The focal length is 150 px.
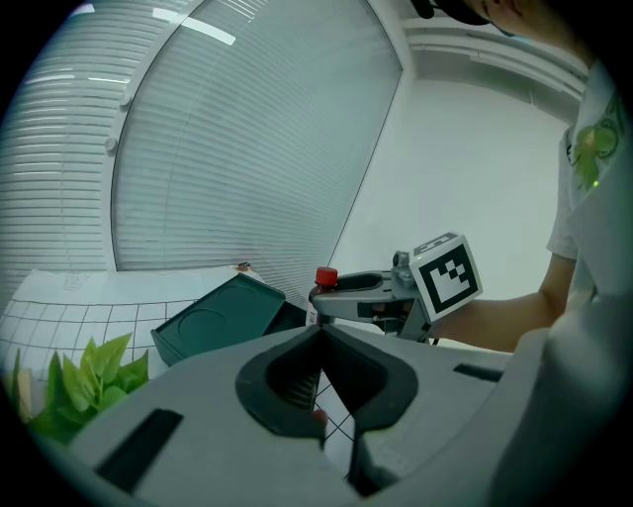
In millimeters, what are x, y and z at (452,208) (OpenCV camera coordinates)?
(698, -229, 598)

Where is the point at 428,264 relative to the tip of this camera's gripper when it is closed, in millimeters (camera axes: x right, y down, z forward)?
(96, -42, 11)

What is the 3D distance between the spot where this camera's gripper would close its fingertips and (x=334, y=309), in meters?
0.065

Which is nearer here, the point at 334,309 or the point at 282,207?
the point at 334,309

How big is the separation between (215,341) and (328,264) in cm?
91.2

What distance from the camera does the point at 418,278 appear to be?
0.408 feet

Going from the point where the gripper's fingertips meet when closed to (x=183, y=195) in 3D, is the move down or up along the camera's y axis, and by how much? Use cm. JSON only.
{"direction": "up", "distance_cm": 22.0}

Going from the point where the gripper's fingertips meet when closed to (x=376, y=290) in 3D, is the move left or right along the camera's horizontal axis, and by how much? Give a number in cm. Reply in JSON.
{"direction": "right", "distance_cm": 6.1}

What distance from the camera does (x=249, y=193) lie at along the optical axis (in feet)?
1.569

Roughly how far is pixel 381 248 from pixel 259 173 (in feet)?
2.404

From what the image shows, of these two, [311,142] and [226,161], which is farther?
[311,142]

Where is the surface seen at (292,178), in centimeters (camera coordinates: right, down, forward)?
(-10.2, -30.2, 56.7)

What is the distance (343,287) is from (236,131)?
0.528 metres

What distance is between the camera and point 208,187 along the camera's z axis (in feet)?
1.227

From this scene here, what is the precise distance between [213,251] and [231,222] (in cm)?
12.3

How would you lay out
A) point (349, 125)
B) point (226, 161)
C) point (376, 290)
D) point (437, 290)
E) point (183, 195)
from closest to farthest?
point (437, 290) → point (376, 290) → point (183, 195) → point (226, 161) → point (349, 125)

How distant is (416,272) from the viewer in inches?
4.92

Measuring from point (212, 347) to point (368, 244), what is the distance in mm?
878

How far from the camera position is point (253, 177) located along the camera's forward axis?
18.18 inches

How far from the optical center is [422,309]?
12.7 centimetres

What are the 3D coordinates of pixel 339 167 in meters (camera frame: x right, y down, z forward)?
(0.118, -0.447, 0.719)

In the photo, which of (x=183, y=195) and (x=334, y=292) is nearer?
(x=334, y=292)

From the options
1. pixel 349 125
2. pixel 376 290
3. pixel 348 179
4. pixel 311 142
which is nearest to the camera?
pixel 376 290

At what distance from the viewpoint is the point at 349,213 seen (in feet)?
3.156

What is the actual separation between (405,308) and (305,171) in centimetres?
62.6

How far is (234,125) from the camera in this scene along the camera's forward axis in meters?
0.334

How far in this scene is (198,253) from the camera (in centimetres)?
43.2
